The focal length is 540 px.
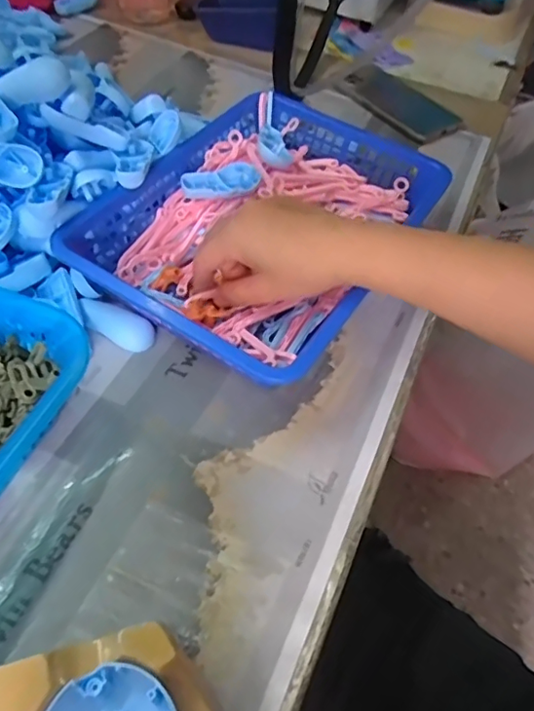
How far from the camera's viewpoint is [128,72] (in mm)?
672

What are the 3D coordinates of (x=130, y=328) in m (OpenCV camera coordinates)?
(-0.106, -0.021, 0.422)

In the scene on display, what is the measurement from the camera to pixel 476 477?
1.13 m

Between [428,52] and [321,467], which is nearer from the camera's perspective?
[321,467]

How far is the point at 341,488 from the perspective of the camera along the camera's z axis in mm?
362

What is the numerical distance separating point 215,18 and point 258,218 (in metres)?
0.51

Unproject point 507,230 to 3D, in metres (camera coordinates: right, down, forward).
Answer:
(0.403, -0.210, 0.913)

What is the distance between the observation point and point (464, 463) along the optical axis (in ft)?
3.57

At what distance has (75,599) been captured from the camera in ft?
1.02

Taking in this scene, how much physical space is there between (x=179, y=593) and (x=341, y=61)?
2.269 feet

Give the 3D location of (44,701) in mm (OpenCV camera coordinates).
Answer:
(-97, 150, 236)

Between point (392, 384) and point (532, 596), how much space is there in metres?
0.83

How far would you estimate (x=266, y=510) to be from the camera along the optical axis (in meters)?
0.35

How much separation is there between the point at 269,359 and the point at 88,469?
14.1 cm

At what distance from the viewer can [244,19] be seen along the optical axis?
715 millimetres

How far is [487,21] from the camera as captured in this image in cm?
77.4

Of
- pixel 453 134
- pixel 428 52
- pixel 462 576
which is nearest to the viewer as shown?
pixel 453 134

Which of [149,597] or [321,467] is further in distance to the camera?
[321,467]

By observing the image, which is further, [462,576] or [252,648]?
[462,576]

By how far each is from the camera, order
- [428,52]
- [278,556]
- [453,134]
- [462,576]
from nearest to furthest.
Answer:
1. [278,556]
2. [453,134]
3. [428,52]
4. [462,576]

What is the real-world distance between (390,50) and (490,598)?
94.2cm

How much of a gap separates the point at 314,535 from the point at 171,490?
0.312ft

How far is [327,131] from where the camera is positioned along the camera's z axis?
0.53 m
